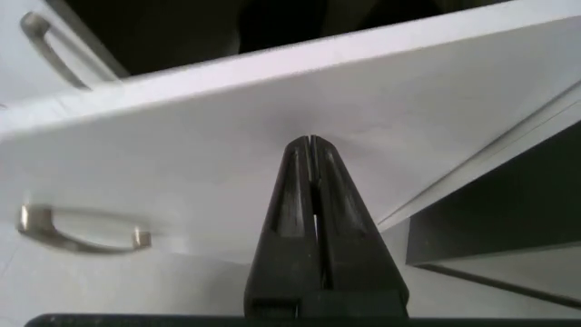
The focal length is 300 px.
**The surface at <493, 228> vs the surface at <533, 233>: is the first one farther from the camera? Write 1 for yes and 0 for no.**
1

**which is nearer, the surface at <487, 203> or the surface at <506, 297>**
the surface at <487, 203>

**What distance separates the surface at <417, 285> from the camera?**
roughly 795 millimeters

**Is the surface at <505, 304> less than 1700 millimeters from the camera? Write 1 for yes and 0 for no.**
1

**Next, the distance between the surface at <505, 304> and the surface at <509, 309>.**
roughly 14 millimeters

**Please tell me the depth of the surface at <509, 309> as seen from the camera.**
roughly 775 millimeters

